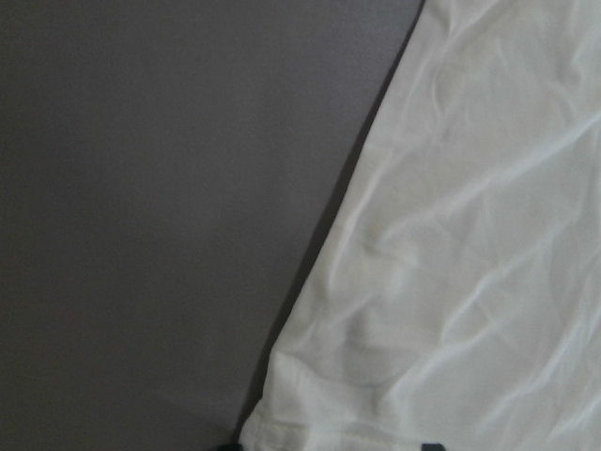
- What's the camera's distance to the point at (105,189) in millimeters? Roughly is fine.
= 125
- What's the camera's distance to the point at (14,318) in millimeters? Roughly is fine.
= 118
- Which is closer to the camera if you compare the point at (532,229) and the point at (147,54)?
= point at (147,54)
